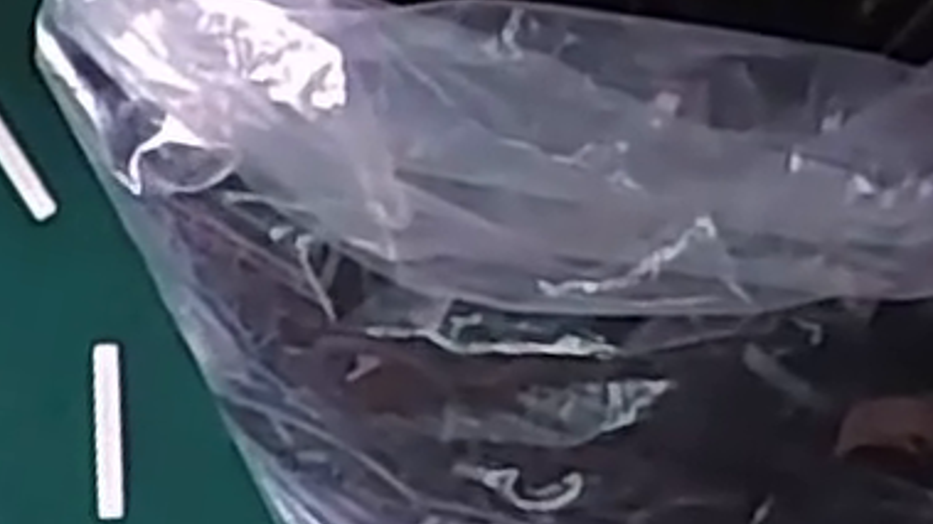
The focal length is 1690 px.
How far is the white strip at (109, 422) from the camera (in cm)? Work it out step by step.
Edges: (106, 342), (111, 522)
Physical size ≈ 4.7 cm
Size in pixels = √((111 - 106)² + (522 - 342)²) = 180 px
Depth = focal length · physical size / size in pixels = 1690 · 4.7 / 180 = 44.1 cm
